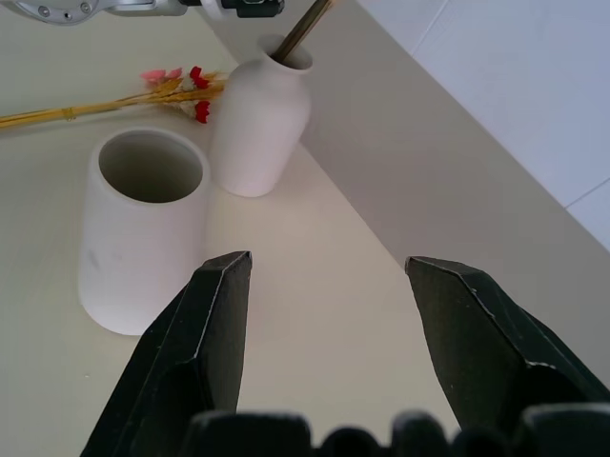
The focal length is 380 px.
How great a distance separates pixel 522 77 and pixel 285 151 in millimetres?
467

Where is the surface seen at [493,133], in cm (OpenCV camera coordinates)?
(33.9, -16.6, 65.9)

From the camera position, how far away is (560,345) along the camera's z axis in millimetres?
61

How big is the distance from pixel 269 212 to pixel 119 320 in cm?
18.2

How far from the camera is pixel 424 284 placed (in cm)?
9.5

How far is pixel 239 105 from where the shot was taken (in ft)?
1.051

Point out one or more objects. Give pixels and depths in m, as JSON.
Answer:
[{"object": "yellow stalks", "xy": [113, 104], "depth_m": 0.375}]

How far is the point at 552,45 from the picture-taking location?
55.2 centimetres

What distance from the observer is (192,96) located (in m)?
0.408

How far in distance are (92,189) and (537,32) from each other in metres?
0.654

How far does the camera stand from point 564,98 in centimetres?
56.1

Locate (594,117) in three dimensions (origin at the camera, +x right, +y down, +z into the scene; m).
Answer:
(0.428, -0.161, 0.543)

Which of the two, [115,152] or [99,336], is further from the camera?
[99,336]

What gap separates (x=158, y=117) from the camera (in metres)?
0.399

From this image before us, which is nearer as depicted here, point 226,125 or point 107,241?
point 107,241

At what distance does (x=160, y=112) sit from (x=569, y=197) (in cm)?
62.2

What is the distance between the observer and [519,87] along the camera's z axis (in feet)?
1.975

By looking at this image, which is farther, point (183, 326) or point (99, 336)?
point (99, 336)
